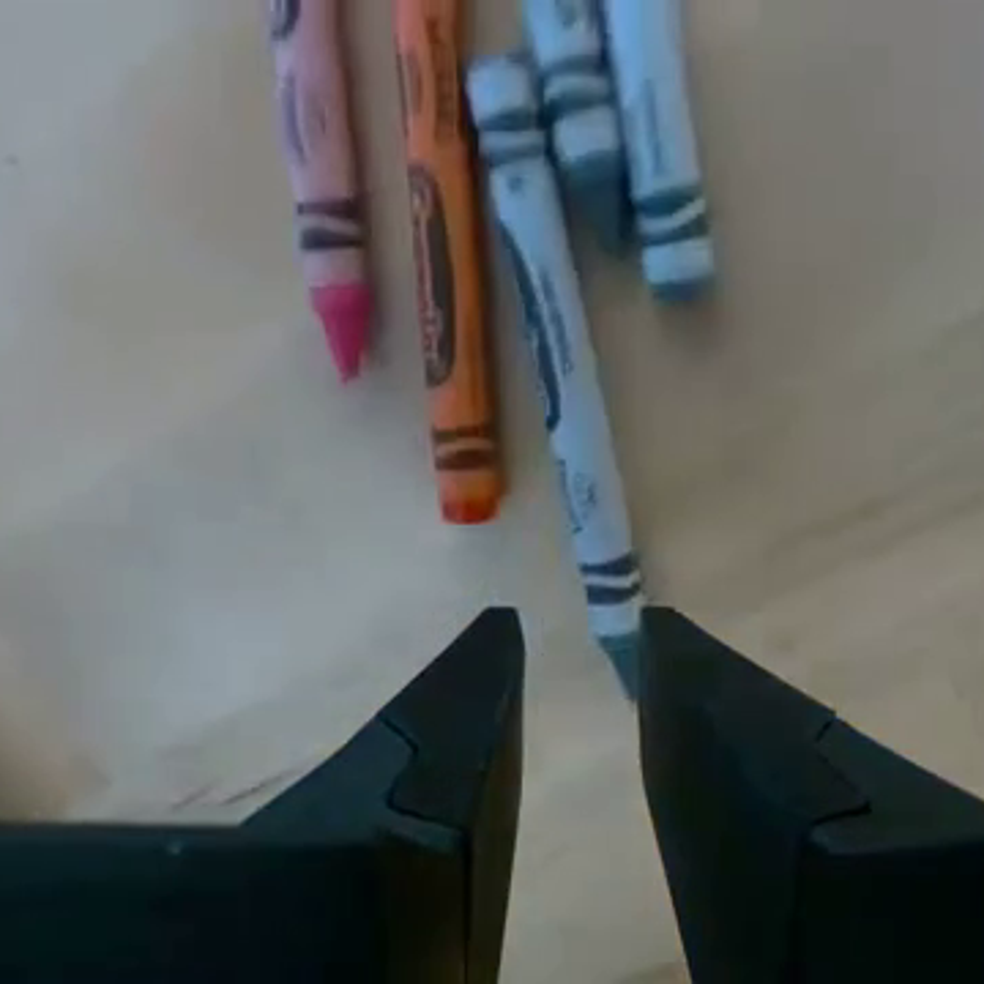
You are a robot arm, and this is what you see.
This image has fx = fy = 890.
Q1. Which horizontal direction in the camera image points from the orange crayon located at [435, 135] toward the grey-blue crayon located at [589, 91]: right or left?
A1. right

Q2. Which way would a fan aimed from the grey-blue crayon located at [589, 91] at the orange crayon located at [435, 135] push the air, left or right as seen by the camera?
A2. left

